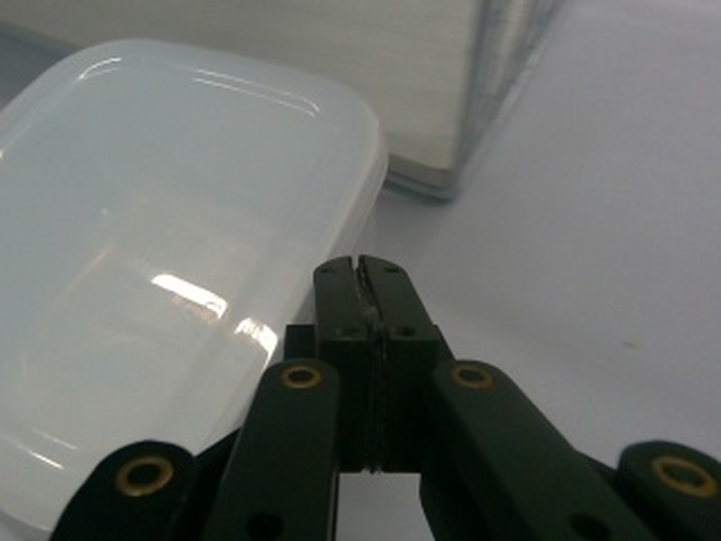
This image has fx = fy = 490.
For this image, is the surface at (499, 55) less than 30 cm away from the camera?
Yep.
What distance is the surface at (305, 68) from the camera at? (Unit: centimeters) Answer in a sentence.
The estimated depth of the surface at (305, 68) from the camera is 21.1 cm.
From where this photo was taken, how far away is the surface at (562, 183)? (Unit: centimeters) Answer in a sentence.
The camera sees the surface at (562, 183) at a depth of 19.4 cm.
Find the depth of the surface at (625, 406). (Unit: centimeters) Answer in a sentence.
The depth of the surface at (625, 406) is 15.4 cm.
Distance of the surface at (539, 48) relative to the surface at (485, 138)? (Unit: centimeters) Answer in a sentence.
Taking depth into account, the surface at (485, 138) and the surface at (539, 48) are 6.0 cm apart.
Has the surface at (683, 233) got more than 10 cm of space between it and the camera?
Yep.
